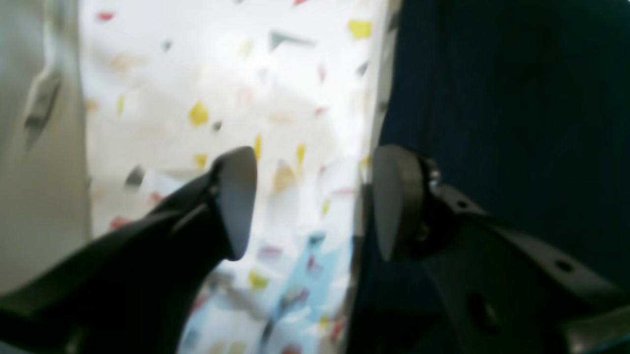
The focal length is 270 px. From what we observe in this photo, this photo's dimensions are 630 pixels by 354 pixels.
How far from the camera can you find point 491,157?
14.3 centimetres

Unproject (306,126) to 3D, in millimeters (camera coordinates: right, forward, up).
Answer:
(-7, 141, 28)

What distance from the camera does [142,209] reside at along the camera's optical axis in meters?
0.144

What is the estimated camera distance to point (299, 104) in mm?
140

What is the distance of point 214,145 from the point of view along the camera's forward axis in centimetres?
14.2

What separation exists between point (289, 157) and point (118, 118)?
0.094m

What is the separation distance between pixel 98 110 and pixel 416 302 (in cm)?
20.3

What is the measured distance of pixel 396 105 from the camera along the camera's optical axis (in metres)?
0.135

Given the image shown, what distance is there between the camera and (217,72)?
5.50 inches

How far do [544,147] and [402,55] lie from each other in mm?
95

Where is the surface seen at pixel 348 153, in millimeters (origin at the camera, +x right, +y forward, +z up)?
(15, 141, 14)

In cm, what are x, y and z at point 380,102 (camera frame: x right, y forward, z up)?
(3.1, 13.7, 4.0)

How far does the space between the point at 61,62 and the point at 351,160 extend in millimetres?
161

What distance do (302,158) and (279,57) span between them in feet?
0.174

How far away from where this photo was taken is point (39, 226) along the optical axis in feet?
0.488

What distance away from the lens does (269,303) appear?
153mm

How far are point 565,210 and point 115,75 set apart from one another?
0.258 m

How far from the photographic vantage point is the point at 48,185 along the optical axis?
146mm
